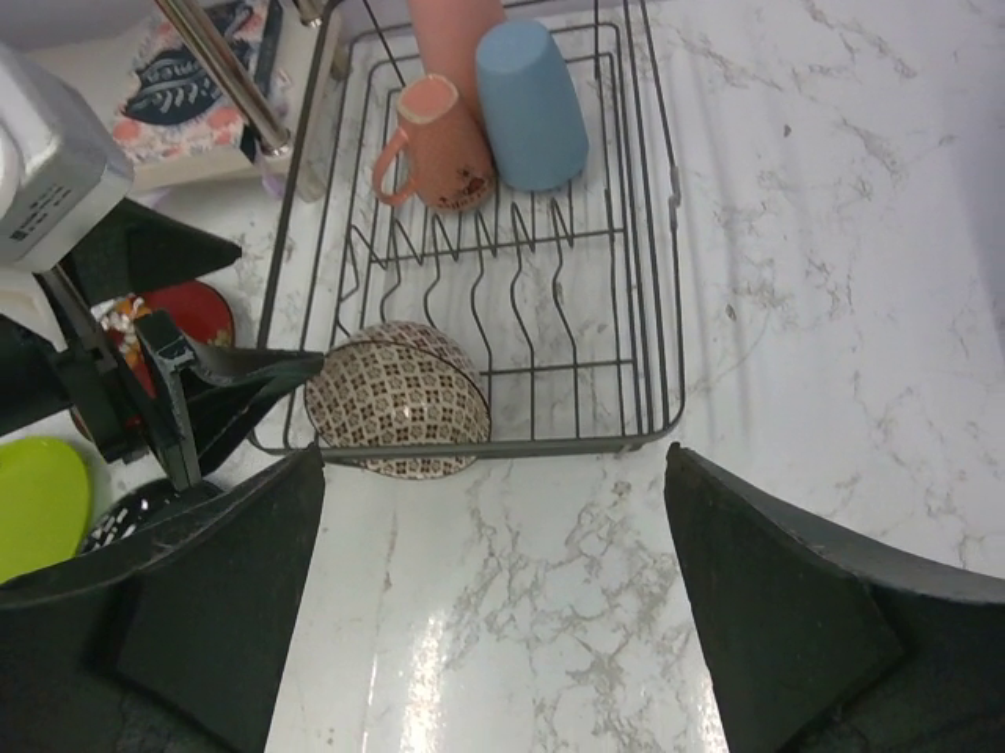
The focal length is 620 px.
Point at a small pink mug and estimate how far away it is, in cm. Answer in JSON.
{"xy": [451, 173], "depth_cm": 46.7}
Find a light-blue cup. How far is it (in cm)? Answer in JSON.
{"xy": [536, 126], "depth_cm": 43.8}
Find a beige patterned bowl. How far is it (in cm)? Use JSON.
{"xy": [379, 392], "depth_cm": 36.1}
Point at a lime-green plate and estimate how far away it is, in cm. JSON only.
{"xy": [43, 477], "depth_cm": 50.6}
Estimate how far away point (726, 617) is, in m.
0.109
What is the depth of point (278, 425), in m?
0.483
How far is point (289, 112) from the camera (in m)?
0.529
